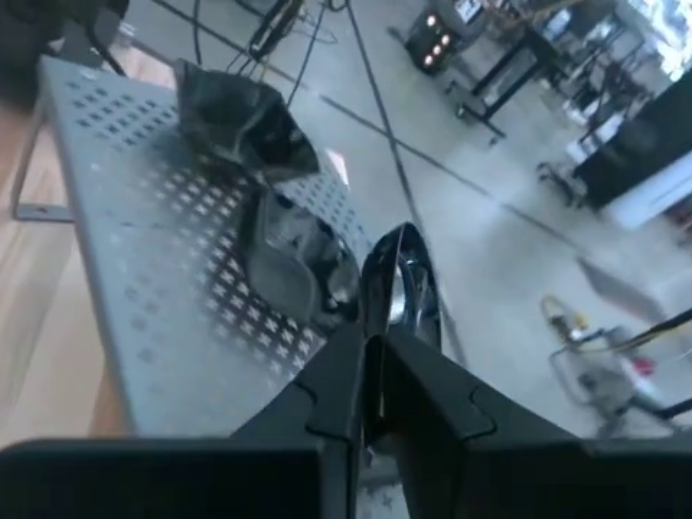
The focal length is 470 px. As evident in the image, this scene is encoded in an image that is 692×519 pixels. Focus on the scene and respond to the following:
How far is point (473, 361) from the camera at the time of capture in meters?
2.149

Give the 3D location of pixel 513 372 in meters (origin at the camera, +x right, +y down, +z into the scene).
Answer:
(0.818, 0.552, 2.304)

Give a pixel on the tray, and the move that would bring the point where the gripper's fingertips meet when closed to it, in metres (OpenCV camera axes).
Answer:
(142, 245), offset (-0.110, -0.026, 0.123)

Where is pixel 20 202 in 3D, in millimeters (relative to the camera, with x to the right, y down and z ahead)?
(-251, -44, 352)

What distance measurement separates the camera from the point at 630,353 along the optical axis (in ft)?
9.815

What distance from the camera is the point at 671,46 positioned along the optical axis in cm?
458.9

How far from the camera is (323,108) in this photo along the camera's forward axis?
9.188 feet

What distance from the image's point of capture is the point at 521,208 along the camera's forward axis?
3.944 metres

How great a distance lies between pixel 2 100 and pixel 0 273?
0.603ft

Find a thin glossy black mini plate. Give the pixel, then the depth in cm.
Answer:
(398, 281), 14.2 cm

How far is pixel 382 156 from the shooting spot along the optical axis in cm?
289.0

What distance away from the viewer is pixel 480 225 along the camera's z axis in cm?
318.1

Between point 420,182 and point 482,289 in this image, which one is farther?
point 420,182

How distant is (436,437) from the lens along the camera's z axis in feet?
0.224

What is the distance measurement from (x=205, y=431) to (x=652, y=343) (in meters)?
3.795

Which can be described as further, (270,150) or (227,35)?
(227,35)

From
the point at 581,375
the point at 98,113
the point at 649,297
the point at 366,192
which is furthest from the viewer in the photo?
the point at 649,297

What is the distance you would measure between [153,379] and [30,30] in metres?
0.365

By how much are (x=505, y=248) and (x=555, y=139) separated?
2.627m
